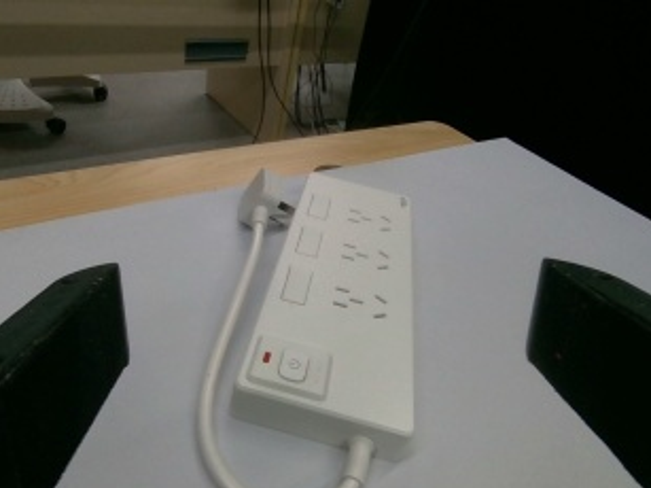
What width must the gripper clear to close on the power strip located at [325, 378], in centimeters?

Looks like 8.2 centimeters.

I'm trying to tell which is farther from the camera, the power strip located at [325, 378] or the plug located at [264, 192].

The plug sits farther back.

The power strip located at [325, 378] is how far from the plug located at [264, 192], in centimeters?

About 15.1 centimeters.

